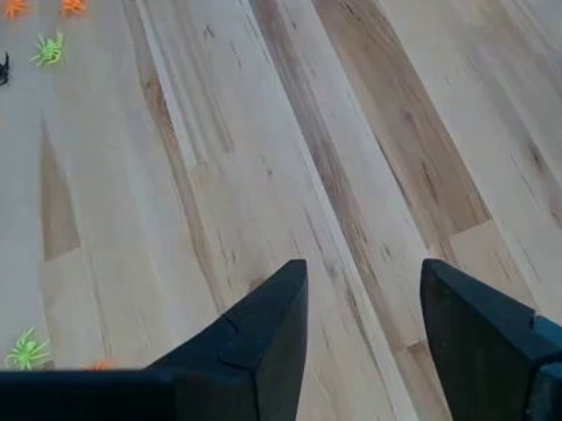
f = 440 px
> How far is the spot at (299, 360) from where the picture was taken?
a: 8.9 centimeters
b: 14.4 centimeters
a
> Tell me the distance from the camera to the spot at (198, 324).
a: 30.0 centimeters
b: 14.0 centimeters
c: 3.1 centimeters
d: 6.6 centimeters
a
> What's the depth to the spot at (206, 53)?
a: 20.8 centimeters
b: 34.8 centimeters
b
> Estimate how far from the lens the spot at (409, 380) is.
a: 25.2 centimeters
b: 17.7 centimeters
a
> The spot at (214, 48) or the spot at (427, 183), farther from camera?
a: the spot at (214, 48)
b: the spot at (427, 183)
a
